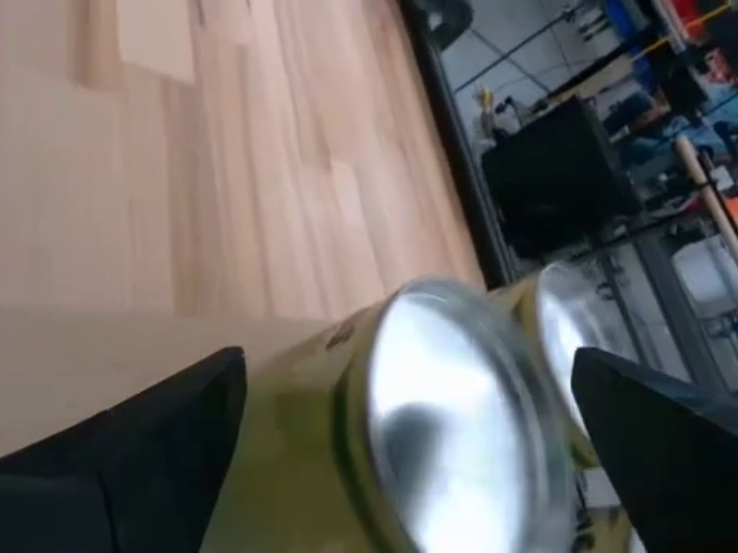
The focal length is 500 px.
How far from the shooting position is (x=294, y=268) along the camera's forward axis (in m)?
0.28

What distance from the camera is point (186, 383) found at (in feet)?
0.28

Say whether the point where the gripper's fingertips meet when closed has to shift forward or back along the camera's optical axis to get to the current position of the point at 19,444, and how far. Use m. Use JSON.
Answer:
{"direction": "forward", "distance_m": 0.019}

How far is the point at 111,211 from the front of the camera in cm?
21.9

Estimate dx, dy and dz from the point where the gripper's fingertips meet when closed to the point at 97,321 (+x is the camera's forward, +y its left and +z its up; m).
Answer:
(0.045, 0.095, 0.005)

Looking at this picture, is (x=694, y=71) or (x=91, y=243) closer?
(x=91, y=243)

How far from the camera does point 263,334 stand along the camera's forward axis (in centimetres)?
19.6

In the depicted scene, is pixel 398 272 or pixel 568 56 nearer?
pixel 398 272

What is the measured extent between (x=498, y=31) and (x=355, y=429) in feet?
13.99

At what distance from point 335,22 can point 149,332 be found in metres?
0.36

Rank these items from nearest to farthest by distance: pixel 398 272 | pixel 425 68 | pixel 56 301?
pixel 56 301, pixel 398 272, pixel 425 68

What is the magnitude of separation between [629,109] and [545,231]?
122.5 cm

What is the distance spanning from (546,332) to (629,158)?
2892mm

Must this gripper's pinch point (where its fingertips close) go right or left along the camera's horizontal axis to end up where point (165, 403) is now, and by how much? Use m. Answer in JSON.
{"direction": "left", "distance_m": 0.042}

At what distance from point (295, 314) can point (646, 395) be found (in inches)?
8.13

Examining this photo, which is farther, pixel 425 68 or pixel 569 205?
pixel 569 205

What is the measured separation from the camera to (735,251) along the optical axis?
213.3 cm

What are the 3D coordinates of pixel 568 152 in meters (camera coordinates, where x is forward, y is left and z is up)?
(2.320, -0.933, 0.579)

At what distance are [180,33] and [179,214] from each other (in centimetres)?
12.5

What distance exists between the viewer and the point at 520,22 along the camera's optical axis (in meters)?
4.31

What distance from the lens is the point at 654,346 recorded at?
2650mm

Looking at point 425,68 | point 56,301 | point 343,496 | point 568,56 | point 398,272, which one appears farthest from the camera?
point 568,56

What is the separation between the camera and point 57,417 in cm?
13.7

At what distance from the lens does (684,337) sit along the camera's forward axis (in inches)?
94.13

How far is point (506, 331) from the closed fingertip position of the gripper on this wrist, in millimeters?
34

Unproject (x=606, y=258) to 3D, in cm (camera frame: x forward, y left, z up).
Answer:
(272.1, -130.8, 9.7)

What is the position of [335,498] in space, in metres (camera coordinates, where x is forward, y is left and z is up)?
(0.098, 0.007, -0.044)
